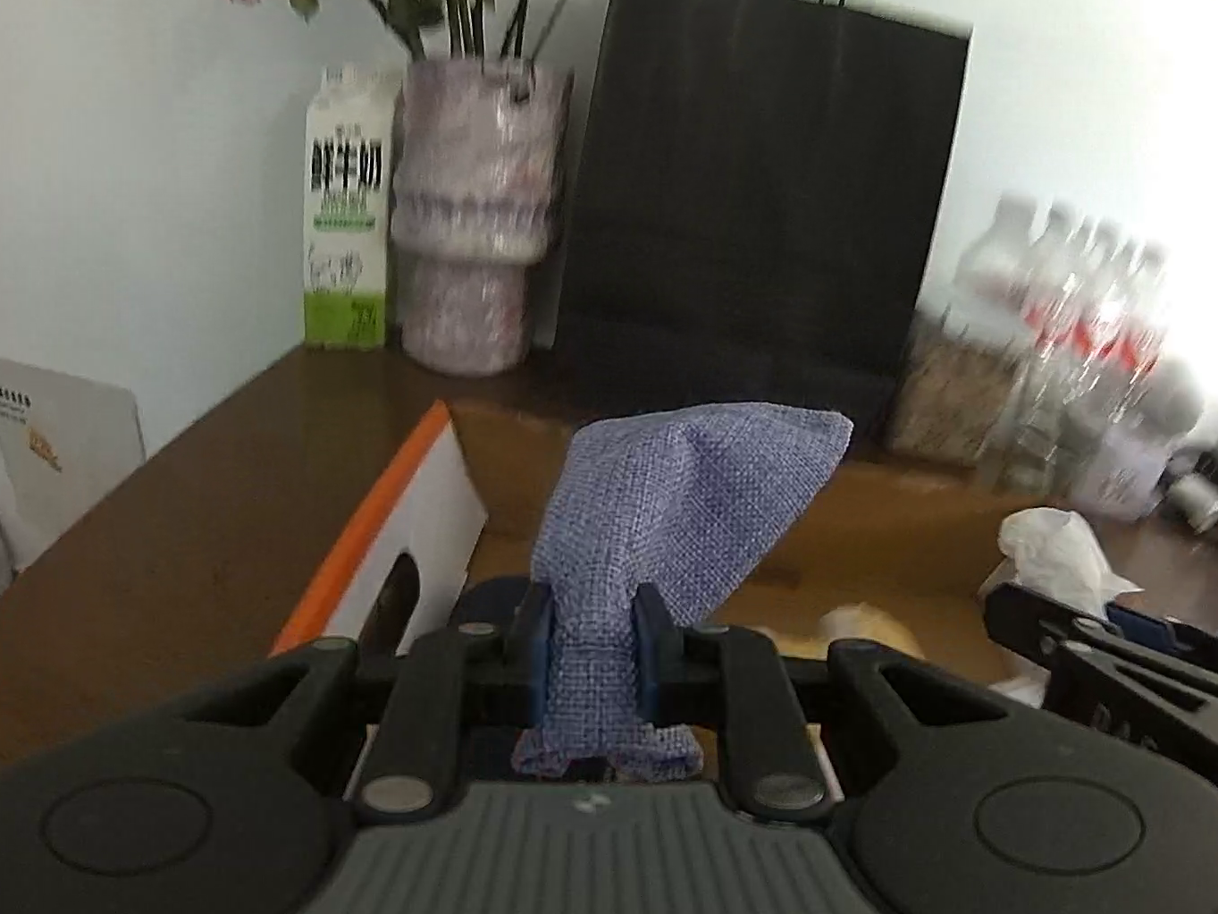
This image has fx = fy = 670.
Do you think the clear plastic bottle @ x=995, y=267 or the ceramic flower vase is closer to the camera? The ceramic flower vase is nearer.
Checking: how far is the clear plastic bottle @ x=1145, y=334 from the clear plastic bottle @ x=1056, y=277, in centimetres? Around 12.4 centimetres, point to point.
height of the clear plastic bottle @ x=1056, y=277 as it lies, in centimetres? It stands 21.5 centimetres high.
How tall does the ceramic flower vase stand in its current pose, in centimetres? I'd say 23.3 centimetres.
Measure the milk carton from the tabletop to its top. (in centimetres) It's 22.4 centimetres tall.
